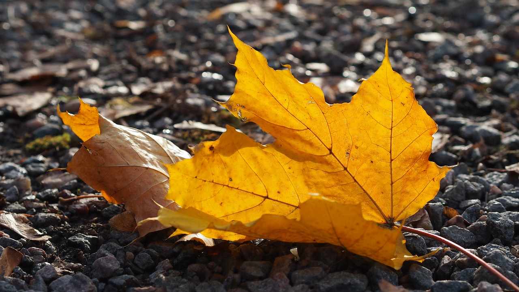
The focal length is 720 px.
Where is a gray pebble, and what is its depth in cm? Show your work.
Location: (481, 134)
Opposite edges: (460, 129), (500, 138)
Span in pixels = √((500 - 460)² + (138 - 129)²) = 41 px
True span ≈ 2.2 cm
Depth = focal length × true span / span in pixels = 720 × 2.2 / 41 = 38.6 cm
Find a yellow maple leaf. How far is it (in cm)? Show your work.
Location: (312, 159)
Opposite edges: (168, 169), (451, 167)
Span in pixels = √((451 - 168)² + (169 - 167)²) = 283 px
True span ≈ 10.2 cm
Depth = focal length × true span / span in pixels = 720 × 10.2 / 283 = 26.0 cm
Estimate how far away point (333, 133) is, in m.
0.261
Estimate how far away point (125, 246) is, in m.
0.279
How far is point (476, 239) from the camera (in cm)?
28.1
